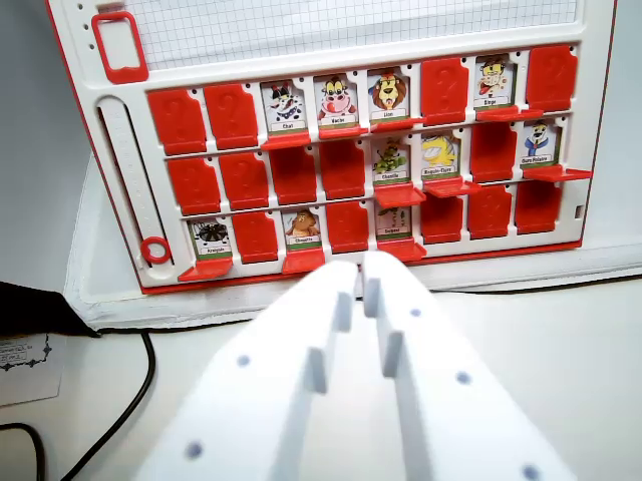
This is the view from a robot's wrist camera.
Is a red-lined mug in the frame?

No.

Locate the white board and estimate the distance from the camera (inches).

(120, 199), 8.9 in

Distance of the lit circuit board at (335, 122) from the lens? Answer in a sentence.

I can't see the lit circuit board here.

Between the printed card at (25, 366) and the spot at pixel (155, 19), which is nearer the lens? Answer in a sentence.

The spot at pixel (155, 19) is nearer.

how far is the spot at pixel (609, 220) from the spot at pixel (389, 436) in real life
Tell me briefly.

~8.8 in

